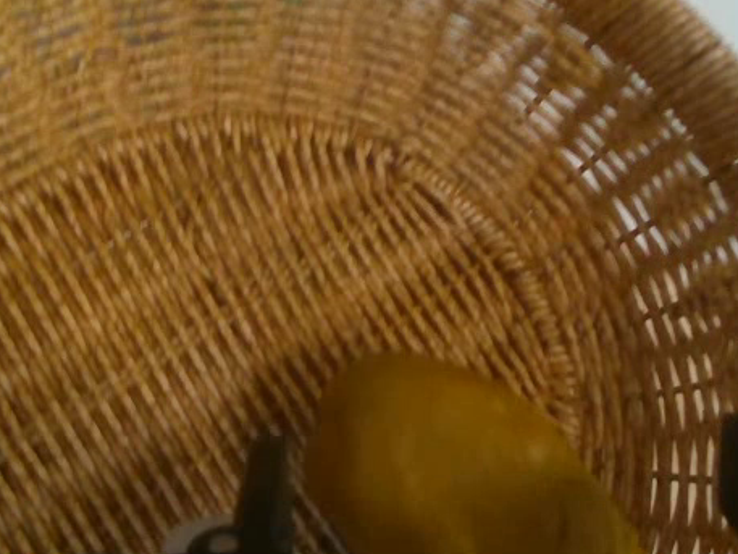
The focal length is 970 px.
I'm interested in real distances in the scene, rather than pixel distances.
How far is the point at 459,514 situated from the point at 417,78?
133mm

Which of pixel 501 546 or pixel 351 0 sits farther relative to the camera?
pixel 351 0

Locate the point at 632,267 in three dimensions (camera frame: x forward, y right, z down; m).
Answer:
(0.268, 0.071, -0.003)

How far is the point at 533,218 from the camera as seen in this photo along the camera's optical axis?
0.917ft

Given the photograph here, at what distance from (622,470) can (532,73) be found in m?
0.109

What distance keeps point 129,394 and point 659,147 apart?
0.489 ft

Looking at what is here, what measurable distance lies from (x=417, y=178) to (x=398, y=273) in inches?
1.16

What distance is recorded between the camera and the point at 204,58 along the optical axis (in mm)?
269

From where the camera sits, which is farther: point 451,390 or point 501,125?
point 501,125

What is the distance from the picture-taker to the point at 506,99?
0.275 meters

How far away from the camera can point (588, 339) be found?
27.2cm

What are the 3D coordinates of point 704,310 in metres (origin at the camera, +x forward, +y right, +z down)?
(0.253, 0.085, 0.009)

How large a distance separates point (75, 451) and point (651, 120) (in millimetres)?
167

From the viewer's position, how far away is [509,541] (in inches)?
7.70

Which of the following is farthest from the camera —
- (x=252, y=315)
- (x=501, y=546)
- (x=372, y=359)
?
(x=252, y=315)

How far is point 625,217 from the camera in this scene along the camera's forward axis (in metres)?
0.268

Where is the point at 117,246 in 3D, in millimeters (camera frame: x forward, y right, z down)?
(257, -67, -8)

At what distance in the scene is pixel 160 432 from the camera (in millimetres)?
245

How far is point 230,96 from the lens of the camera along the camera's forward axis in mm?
273

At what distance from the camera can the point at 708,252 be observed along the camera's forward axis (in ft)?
0.823

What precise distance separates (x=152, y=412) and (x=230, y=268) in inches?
1.72

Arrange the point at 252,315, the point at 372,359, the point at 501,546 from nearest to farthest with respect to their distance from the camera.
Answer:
1. the point at 501,546
2. the point at 372,359
3. the point at 252,315

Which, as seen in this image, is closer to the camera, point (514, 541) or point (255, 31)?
point (514, 541)
